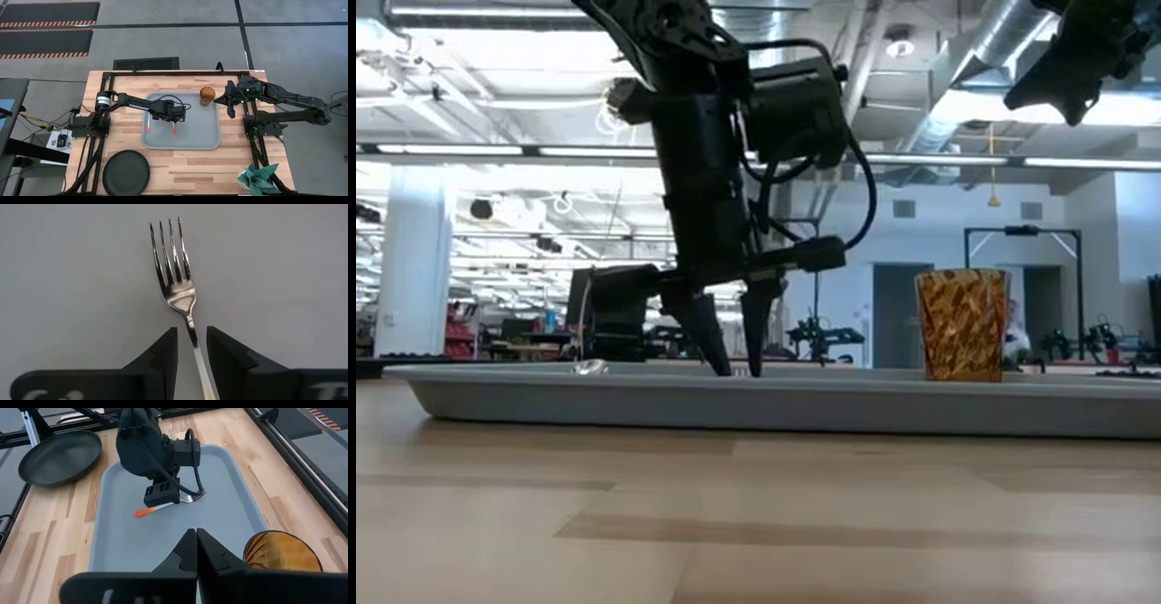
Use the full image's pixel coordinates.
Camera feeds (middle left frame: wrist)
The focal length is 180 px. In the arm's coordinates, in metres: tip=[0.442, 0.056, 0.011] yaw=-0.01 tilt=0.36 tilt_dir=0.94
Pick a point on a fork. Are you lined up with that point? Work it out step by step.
Fork: at (181, 297)
Where the gripper would land: (191, 334)
Gap right in the image: about -0.007 m
Gap up in the image: about 0.022 m
Image right, in the arm's axes = (cos(yaw), sin(yaw)) = (cos(-0.01), sin(-0.01)) = (1.000, -0.010)
Image up, in the arm's axes = (-sin(yaw), cos(yaw)) = (0.010, 1.000)
Move = gap right * image right + gap up * image up = -0.007 * (1.000, -0.010) + 0.022 * (0.010, 1.000) = (-0.007, 0.022) m
New position = tip + move = (0.442, 0.056) + (-0.007, 0.022) = (0.435, 0.078) m
Distance to move = sqrt((-0.007)^2 + 0.022^2) = 0.023 m
Lined up (within 0.02 m)? 0.023 >= 0.02, so no
